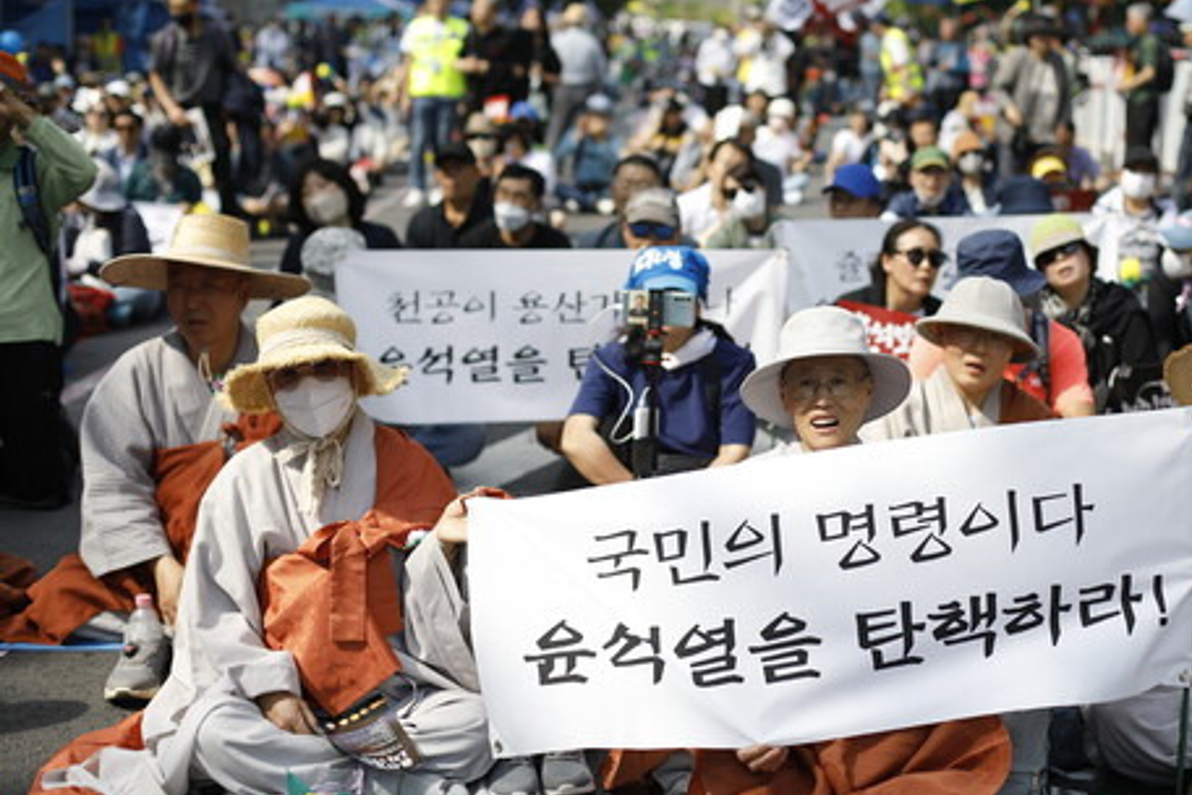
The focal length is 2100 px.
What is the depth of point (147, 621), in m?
6.027
